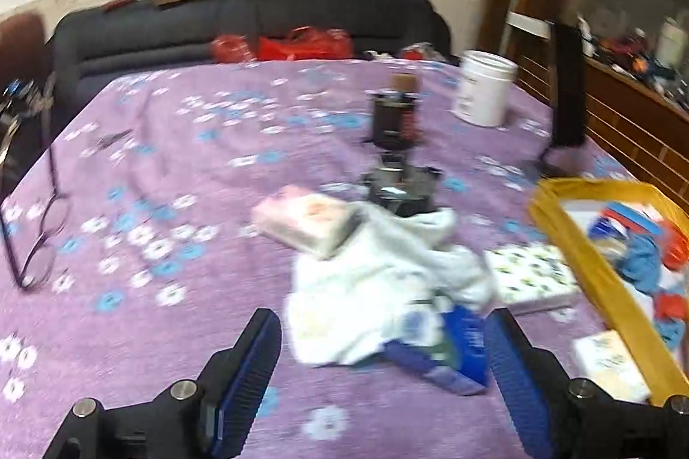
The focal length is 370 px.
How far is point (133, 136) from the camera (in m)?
0.406
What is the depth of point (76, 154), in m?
0.353
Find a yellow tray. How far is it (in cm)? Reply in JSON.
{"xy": [600, 283], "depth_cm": 27.3}
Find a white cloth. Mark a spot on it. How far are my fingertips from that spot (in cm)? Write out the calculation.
Where the fingertips would meet: at (382, 312), depth ~ 13.1 cm
White cloth: at (349, 301), depth ~ 23.1 cm
Forward = object depth - fingertip depth = 23.1 - 13.1 = 10.0 cm
Right of the fingertips ~ -2.1 cm
Down from the fingertips ~ 1.9 cm
Straight-line distance = sqrt(forward**2 + right**2 + down**2) = sqrt(10.0**2 + (-2.1)**2 + 1.9**2) = 10.4 cm
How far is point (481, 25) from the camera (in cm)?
164.4
